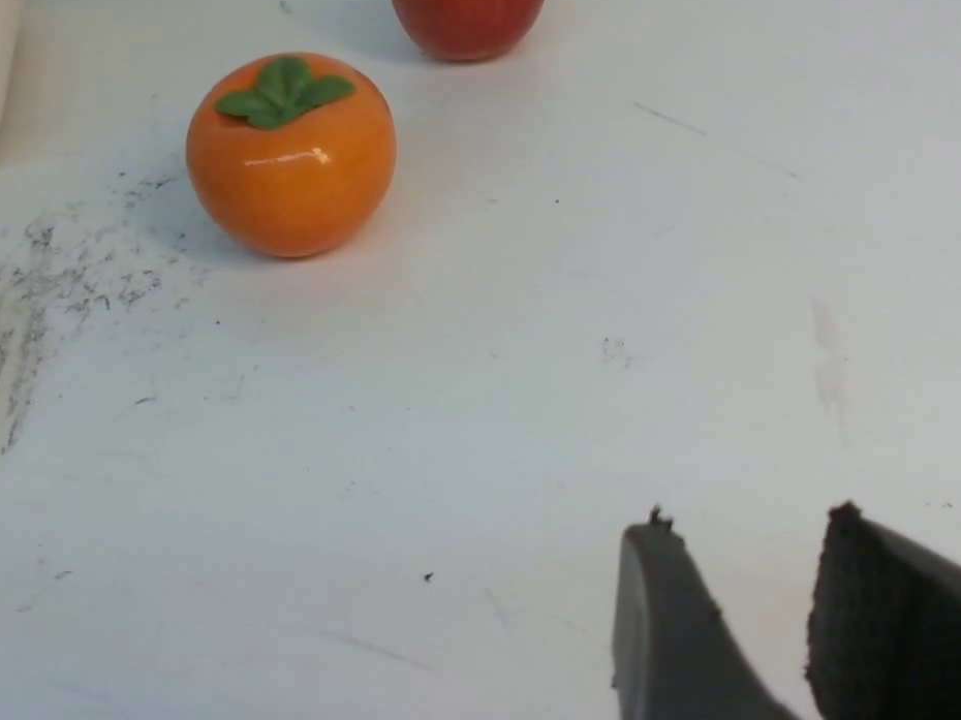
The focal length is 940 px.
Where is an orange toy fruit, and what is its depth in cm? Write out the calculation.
Position in the image: (289, 134)
Edge pixels: (229, 233), (355, 71)
Size in pixels = √((355 - 229)² + (233 - 71)²) = 205 px
Physical size ≈ 8.0 cm
Depth = focal length × physical size / size in pixels = 940 × 8.0 / 205 = 36.7 cm
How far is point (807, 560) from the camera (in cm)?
25.2
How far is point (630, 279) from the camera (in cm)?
34.6
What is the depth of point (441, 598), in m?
0.26
